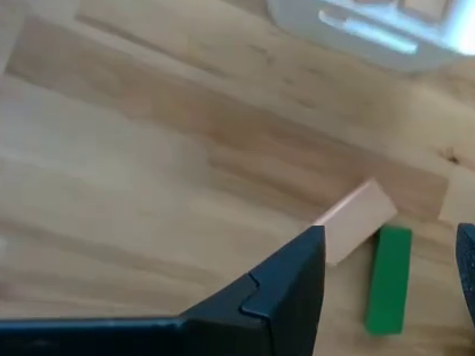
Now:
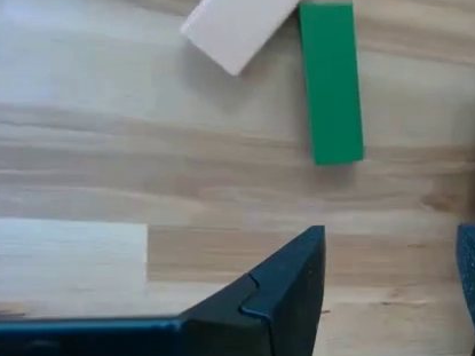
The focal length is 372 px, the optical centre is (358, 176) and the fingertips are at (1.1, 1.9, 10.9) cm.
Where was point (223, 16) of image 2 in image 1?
[335, 228]
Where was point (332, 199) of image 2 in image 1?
out of view
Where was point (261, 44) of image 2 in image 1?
[354, 247]
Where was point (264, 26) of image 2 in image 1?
[357, 236]
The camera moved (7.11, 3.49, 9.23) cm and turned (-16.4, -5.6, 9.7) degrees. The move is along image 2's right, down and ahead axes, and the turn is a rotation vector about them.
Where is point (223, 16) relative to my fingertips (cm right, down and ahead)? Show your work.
Same point in image 1: (335, 228)
Lens distortion: small
Corrected for the turn = (335, 228) rotated by (16.4, 5.6, -9.7) degrees = (371, 121)
Parallax in x = 371 − 223 = 148 px
Pixels from centre = 371 − 358 = 13 px
Depth = (focal length × move right − pixels from centre × move ahead) / parallax = (372 × 7.11 − 13 × 9.23) / 148 = (2644.92 − 119.99) / 148 = 2524.93 / 148 = 17.1 cm
Right of the camera = (x − centre x) × depth / focal length = (223 − 358) × 17.1 / 372 = -6.2 cm
Down from the camera = (y − centre y) × depth / focal length = (16 − 176) × 17.1 / 372 = -7.4 cm
Offset = (right, down, depth) − fingertips = (-6.2, -7.4, 17.1) − (1.1, 1.9, 10.9) = (-7.3, -9.3, 6.2) cm
Between the fingers? no
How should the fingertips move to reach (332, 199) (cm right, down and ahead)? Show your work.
Same point in image 1: out of view, so can't triangulate
Depth by eye ≈ 20.9 cm
Right of the camera = (x − centre x) × depth / focal length = (332 − 358) × 20.9 / 372 = -1.5 cm
Down from the camera = (y − centre y) × depth / focal length = (199 − 176) × 20.9 / 372 = 1.3 cm
Offset = (right, down, depth) − fingertips = (-1.5, 1.3, 20.9) − (1.1, 1.9, 10.9) = (-2.6, -0.6, 10.0) cm
Between the fingers? no
